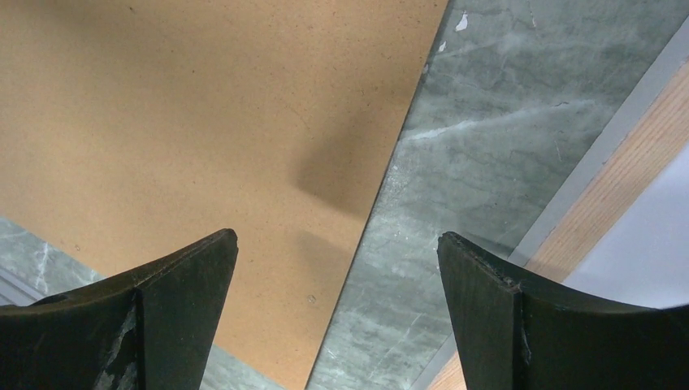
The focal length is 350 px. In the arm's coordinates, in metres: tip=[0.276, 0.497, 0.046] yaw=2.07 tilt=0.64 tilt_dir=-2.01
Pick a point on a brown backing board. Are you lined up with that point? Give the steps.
Brown backing board: pixel (656, 140)
Spot straight below the gripper: (364, 211)
Offset right in the image ≈ 0.108 m
Offset up in the image ≈ 0.045 m
Image right, in the arm's axes = (cos(yaw), sin(yaw)) = (cos(2.07), sin(2.07)) = (-0.479, 0.878)
Image up, in the arm's axes = (-sin(yaw), cos(yaw)) = (-0.878, -0.479)
Move = offset right · image right + offset up · image up = 0.108 · (-0.479, 0.878) + 0.045 · (-0.878, -0.479) = (-0.091, 0.073) m
Target = tip + move = (0.276, 0.497) + (-0.091, 0.073) = (0.185, 0.570) m
Distance to move = √((-0.091)² + 0.073²) = 0.117 m
Lined up (within 0.02 m)? 0.117 ≥ 0.02, so no
